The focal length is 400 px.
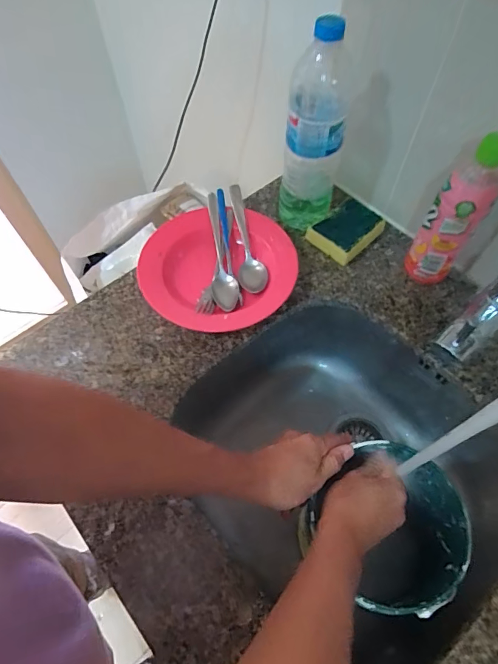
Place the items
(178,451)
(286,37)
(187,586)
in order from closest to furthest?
1. (178,451)
2. (187,586)
3. (286,37)

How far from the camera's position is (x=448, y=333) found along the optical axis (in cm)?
44.9

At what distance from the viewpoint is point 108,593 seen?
1067 mm

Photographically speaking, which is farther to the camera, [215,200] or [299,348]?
[299,348]

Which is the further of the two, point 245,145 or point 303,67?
point 245,145

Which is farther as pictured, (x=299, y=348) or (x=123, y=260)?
(x=123, y=260)

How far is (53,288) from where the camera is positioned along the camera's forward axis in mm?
1252

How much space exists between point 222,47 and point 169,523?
628 mm

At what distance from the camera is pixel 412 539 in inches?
21.85

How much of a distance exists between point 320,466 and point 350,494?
41 millimetres

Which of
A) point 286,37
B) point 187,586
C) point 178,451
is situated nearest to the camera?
point 178,451

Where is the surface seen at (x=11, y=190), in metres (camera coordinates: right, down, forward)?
(-0.604, -0.360, 1.020)

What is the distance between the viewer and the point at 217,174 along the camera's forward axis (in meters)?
0.82

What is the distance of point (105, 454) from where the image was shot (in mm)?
332

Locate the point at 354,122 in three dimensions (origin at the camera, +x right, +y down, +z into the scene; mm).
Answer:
(145, -287, 549)

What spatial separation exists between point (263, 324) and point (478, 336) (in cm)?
25.7

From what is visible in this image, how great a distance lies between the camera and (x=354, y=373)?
70.8cm

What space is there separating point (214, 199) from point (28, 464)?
1.455ft

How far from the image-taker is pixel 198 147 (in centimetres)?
74.7

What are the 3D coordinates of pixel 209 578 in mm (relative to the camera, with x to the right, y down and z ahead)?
(-40, 248, 404)

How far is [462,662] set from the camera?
14.48 inches

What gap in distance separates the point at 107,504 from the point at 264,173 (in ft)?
2.25

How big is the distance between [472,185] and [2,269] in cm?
112.1
